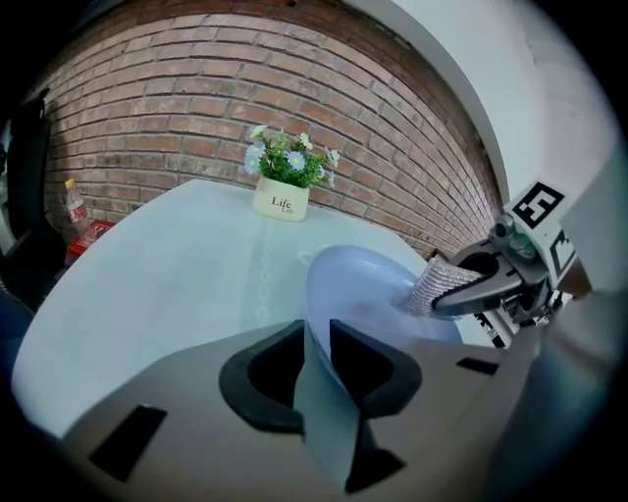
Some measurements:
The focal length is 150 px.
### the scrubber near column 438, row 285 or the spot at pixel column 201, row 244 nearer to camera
Closer: the scrubber near column 438, row 285

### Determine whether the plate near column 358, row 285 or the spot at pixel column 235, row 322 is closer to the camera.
It looks like the spot at pixel column 235, row 322 is nearer.

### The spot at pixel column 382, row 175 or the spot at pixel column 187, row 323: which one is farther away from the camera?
the spot at pixel column 382, row 175

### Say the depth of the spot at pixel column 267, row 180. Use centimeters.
26.7 cm from the camera.

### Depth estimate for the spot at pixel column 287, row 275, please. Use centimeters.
Estimated at 18.6 cm.

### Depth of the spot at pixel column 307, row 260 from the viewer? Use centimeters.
It's about 22.8 cm away.

